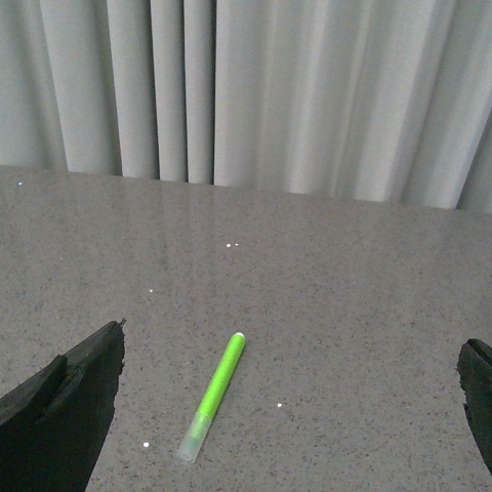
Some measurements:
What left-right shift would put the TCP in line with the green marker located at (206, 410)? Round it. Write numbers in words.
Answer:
Five centimetres left
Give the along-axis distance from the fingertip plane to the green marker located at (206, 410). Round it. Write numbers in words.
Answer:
Fifteen centimetres
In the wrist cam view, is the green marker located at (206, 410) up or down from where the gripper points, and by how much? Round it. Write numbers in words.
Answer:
Twenty-one centimetres down
